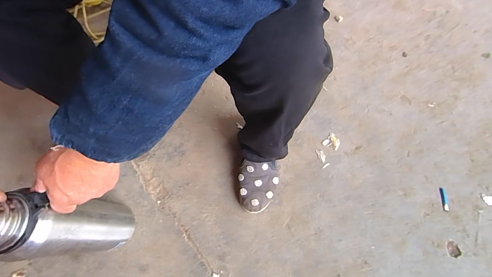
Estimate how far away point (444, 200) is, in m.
0.527
